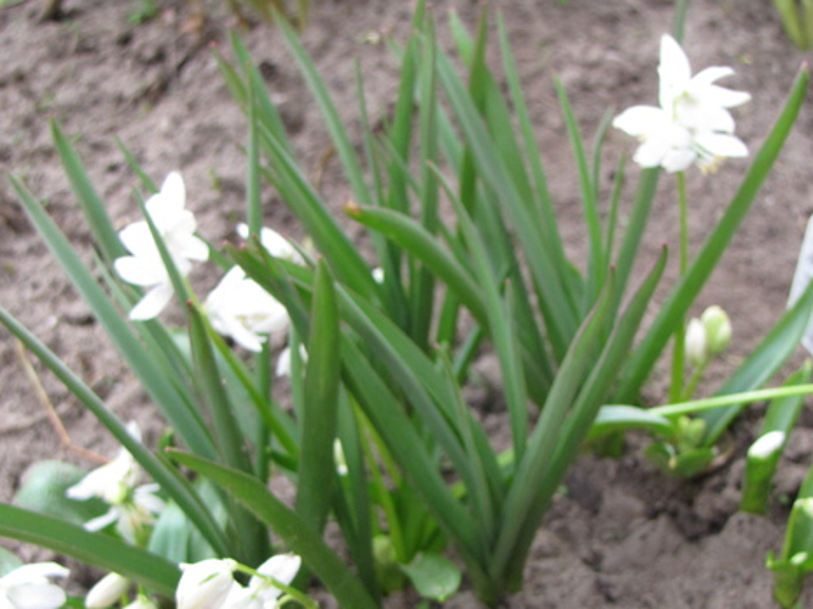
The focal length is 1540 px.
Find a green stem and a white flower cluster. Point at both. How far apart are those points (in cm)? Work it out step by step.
Green stem: pixel (785, 392), depth ≈ 40.2 cm
White flower cluster: pixel (187, 249), depth ≈ 37.0 cm
Gap across the image ≈ 15.6 cm
Depth gap = 40.2 − 37.0 = 3.2 cm
Total distance = √(gap across the image² + depth gap²) = √(15.6² + 3.2²) = 15.9 cm
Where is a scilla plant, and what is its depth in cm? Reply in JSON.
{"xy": [175, 529], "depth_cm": 41.2}
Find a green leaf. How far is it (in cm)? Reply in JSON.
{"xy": [13, 525], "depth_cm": 34.6}
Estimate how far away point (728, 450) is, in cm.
45.7
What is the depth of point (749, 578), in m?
0.432
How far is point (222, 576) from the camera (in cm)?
32.5
